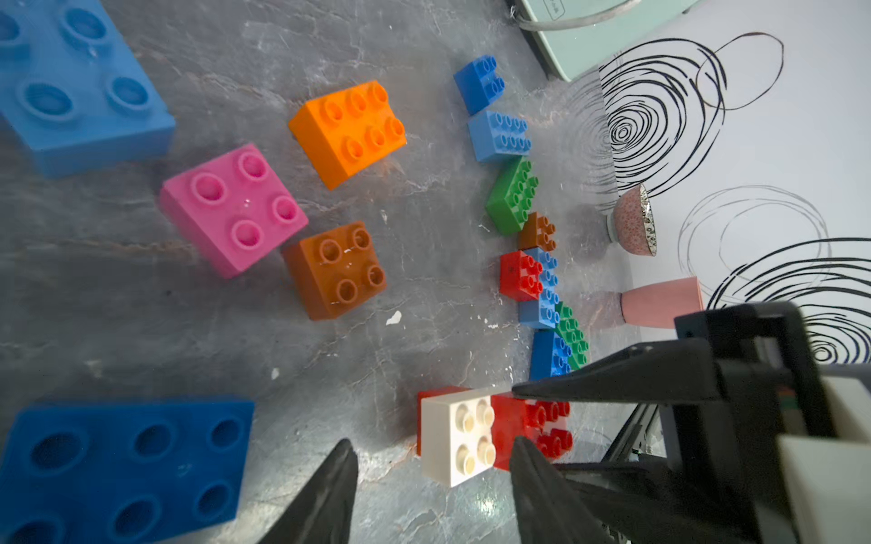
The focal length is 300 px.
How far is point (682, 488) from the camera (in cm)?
13.3
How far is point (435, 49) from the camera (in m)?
0.230
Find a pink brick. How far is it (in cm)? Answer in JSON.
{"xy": [228, 202], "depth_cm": 10.0}
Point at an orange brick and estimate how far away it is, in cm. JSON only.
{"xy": [346, 127], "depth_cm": 13.8}
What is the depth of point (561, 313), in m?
0.282
